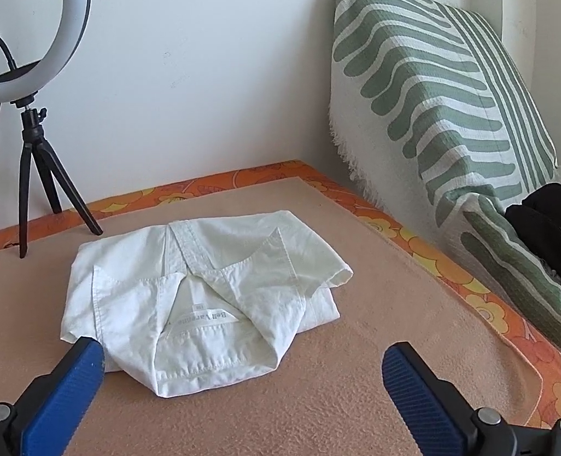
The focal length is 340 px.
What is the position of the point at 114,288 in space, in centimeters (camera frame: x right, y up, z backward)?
(-15.5, -5.6, -28.8)

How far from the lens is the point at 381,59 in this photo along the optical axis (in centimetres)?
51.7

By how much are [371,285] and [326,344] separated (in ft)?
0.335

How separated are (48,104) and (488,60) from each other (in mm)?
903

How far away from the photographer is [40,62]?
28.9 centimetres

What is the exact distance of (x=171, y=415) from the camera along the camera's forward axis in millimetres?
225

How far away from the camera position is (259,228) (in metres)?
0.370

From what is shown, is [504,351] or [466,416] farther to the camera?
[504,351]

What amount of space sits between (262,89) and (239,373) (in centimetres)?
49.8

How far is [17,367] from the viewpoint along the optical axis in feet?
0.767

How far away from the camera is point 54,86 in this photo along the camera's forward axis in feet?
1.310

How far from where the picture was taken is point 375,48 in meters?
0.518

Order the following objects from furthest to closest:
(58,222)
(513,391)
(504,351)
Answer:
(58,222) > (504,351) > (513,391)

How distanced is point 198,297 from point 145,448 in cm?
14.3

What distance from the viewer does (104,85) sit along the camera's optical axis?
44.4cm

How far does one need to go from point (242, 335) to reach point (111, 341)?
110 mm

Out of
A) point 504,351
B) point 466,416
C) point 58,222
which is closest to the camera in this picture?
point 466,416

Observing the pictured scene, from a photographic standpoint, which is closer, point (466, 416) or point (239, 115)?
point (466, 416)

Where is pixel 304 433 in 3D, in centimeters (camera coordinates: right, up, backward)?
(2.2, -15.3, -22.0)

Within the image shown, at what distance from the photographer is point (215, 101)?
0.551m

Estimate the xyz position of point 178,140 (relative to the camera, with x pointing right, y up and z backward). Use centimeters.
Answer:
(-17.3, 15.3, -55.3)

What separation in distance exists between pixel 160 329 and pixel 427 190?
0.441 m

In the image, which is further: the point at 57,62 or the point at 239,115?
the point at 239,115
